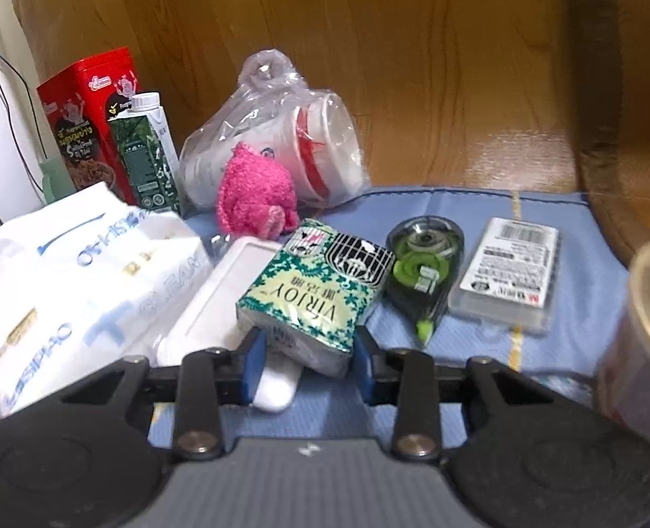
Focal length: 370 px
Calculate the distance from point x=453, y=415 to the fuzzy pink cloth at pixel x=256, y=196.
roughly 7.1 in
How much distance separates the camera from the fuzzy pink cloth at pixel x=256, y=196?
roughly 9.5 in
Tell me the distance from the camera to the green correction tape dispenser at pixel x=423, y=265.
roughly 7.7 in
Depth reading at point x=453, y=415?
roughly 5.0 in
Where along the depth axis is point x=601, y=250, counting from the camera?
roughly 7.4 in
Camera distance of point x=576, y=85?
roughly 9.2 in
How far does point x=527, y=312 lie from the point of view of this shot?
roughly 6.4 in
